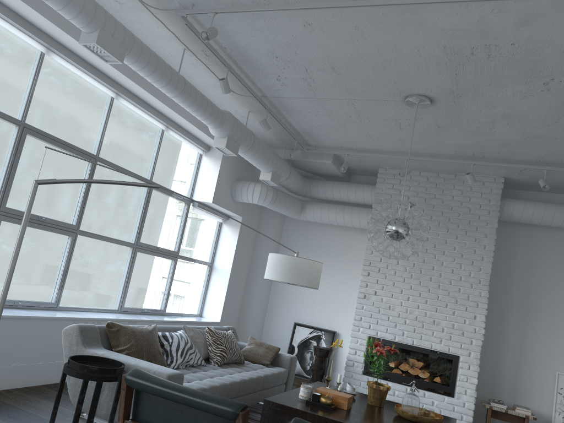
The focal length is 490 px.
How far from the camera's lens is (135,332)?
12.5ft

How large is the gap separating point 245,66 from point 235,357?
283cm

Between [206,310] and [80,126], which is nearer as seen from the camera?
[206,310]

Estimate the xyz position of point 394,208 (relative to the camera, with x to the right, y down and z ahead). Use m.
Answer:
(0.99, -0.03, 4.31)

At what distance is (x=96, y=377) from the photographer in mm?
2936

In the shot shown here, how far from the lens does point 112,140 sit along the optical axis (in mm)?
22832

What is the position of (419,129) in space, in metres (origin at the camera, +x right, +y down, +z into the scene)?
(1.52, -0.91, 5.39)

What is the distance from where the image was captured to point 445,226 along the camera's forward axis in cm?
655

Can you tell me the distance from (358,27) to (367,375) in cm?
458

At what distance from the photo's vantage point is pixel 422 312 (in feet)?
21.0

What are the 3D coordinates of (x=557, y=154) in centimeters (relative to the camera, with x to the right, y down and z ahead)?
(300, -62, 532)

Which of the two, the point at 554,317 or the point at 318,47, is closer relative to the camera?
the point at 318,47

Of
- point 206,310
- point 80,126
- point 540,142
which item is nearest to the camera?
point 540,142

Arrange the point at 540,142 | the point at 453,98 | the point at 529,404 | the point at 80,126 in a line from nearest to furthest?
the point at 453,98 → the point at 540,142 → the point at 529,404 → the point at 80,126

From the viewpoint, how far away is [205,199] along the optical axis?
258 inches

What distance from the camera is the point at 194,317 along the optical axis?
22.8 ft

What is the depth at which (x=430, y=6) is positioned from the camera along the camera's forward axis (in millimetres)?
3251

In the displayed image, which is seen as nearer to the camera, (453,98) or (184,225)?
(453,98)

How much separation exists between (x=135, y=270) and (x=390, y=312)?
769 inches

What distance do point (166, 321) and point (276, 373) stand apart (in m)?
1.66

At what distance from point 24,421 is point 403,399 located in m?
2.84

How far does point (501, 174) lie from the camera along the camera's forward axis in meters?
6.35

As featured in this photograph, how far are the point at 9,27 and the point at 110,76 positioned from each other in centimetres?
105
